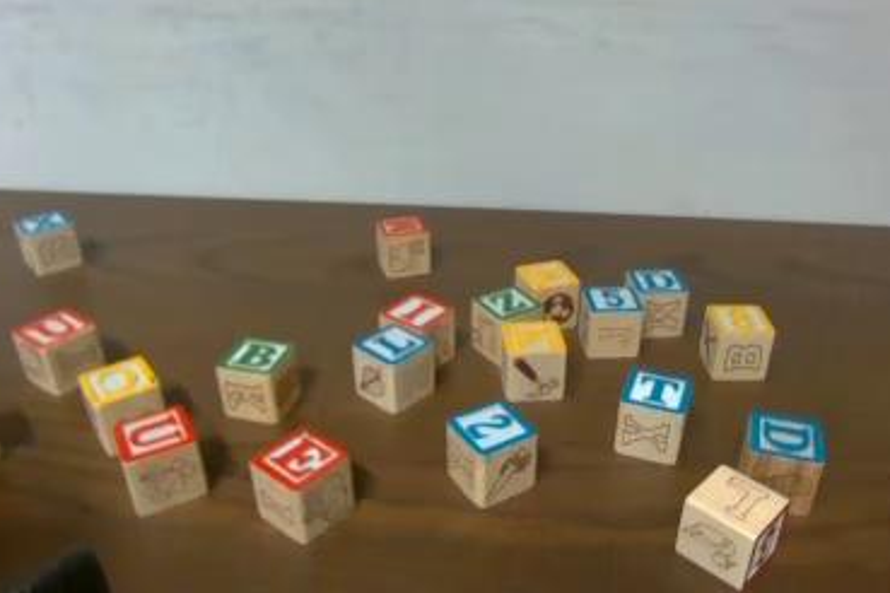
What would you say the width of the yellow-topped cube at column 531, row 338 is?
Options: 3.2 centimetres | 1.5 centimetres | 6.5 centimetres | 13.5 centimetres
3.2 centimetres
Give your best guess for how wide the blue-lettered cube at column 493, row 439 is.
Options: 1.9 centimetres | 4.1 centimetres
4.1 centimetres
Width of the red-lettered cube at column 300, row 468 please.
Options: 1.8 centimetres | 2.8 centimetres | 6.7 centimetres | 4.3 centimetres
4.3 centimetres
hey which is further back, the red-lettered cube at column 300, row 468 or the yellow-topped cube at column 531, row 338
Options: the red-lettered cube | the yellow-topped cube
the yellow-topped cube
